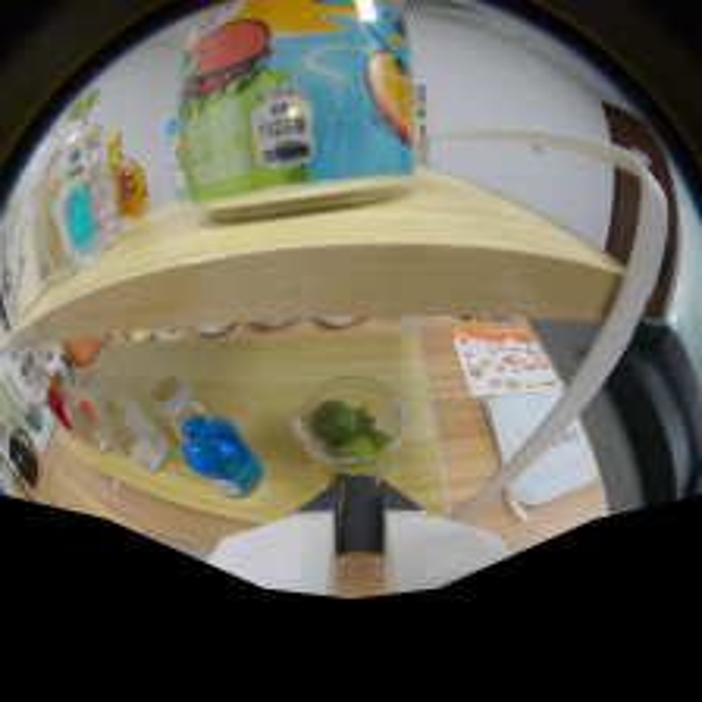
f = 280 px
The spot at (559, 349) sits 58.8 inches from the camera.
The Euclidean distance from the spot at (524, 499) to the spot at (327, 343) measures 12.4 inches.
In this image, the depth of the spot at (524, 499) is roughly 10.1 inches.
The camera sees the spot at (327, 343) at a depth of 11.0 inches.
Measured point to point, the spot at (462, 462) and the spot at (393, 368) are 7.6 inches apart.
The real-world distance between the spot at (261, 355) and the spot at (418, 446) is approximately 6.9 inches.
